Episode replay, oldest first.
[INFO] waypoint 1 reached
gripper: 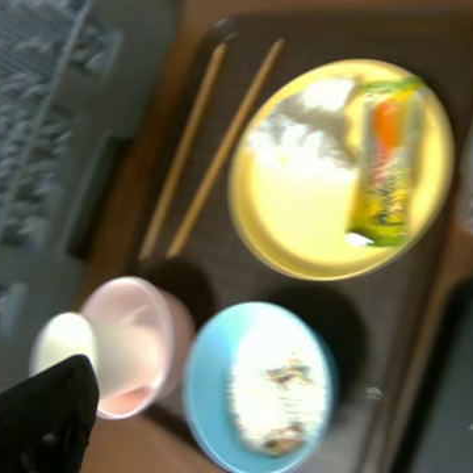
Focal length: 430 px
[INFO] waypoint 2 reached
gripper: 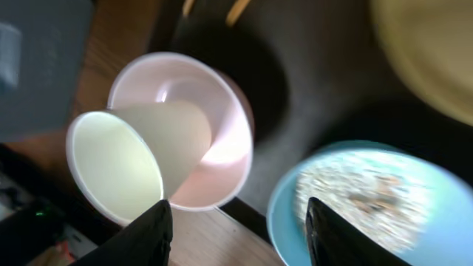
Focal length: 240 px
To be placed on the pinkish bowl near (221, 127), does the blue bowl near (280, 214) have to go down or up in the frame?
up

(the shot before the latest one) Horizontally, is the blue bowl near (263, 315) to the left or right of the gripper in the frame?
left

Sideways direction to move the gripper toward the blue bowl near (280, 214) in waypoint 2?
right

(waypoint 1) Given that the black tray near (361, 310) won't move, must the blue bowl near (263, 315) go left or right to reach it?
right

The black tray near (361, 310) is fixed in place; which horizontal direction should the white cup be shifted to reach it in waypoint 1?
right

